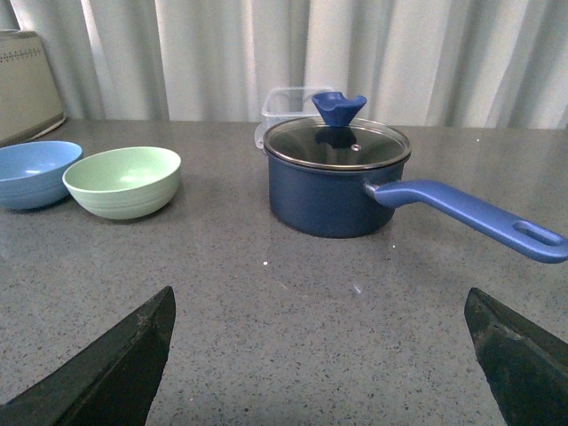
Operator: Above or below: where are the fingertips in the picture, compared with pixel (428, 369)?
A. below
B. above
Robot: B. above
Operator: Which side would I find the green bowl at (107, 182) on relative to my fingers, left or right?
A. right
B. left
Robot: B. left
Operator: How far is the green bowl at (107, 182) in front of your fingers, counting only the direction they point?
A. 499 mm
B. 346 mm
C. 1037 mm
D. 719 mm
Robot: B. 346 mm
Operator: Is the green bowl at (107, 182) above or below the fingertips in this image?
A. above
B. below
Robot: A. above
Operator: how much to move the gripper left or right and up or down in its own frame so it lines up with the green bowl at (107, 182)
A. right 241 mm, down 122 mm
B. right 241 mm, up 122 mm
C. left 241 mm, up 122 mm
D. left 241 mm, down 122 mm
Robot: D. left 241 mm, down 122 mm
